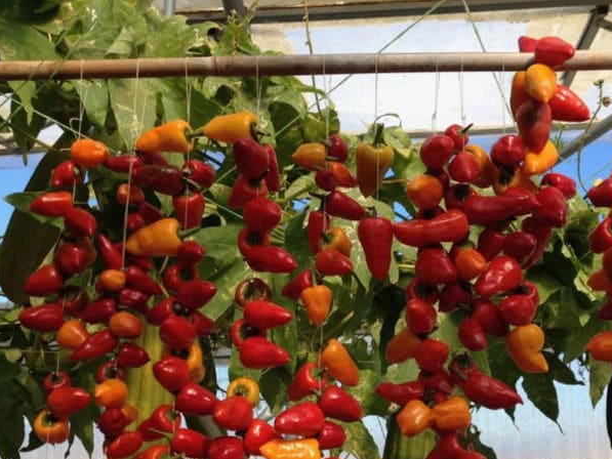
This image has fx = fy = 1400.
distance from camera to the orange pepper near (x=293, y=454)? about 6.0 ft
